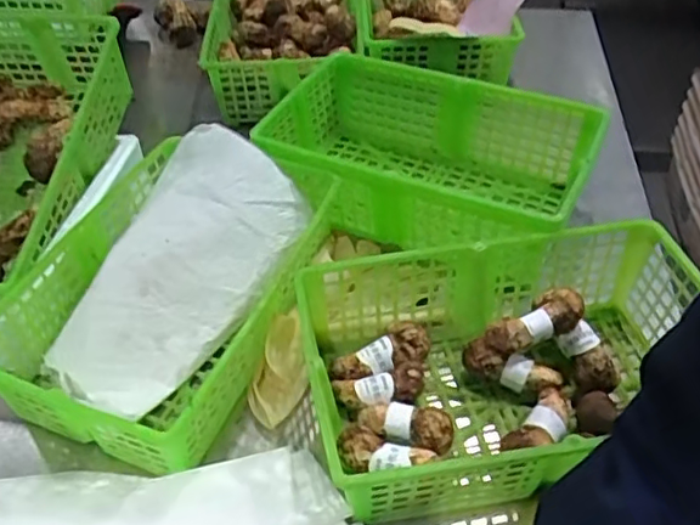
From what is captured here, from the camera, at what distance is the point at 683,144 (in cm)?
173.2

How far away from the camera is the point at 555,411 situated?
1.961 feet

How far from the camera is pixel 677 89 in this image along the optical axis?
8.281 feet

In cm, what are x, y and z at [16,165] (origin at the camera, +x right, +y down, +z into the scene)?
(-37.5, -10.9, 77.5)

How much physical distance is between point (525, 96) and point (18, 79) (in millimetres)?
585

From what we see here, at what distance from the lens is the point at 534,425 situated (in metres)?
0.59

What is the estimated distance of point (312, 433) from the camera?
0.63 metres

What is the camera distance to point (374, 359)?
2.098 feet

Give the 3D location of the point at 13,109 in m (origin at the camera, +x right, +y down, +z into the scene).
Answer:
(-0.373, -0.170, 0.765)

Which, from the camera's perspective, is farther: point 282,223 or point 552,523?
point 282,223

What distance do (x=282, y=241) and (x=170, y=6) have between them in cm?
55.4

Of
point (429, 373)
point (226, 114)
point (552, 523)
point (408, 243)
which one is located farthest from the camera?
point (226, 114)

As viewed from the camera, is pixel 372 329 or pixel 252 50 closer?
pixel 372 329

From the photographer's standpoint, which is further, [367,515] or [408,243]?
[408,243]

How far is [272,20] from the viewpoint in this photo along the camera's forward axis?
3.311 ft

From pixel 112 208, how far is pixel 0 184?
159 millimetres

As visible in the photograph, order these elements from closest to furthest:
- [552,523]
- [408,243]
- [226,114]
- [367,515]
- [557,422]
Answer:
[552,523]
[367,515]
[557,422]
[408,243]
[226,114]

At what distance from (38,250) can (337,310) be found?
288 millimetres

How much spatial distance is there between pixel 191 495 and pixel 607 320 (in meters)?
0.43

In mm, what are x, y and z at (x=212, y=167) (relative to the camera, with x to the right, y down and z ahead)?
(-144, -100, 731)

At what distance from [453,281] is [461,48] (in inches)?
15.31

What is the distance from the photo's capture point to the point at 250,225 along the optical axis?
703 mm

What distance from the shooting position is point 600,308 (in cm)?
70.7
